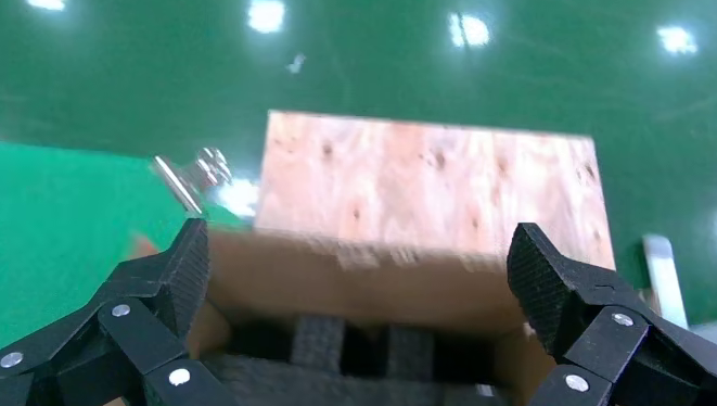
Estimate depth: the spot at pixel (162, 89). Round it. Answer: 22 inches
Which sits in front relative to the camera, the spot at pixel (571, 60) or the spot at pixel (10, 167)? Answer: The spot at pixel (10, 167)
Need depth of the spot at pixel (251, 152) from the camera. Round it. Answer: 21 inches
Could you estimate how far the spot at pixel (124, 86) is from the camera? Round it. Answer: 21 inches
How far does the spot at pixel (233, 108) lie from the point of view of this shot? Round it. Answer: 21 inches
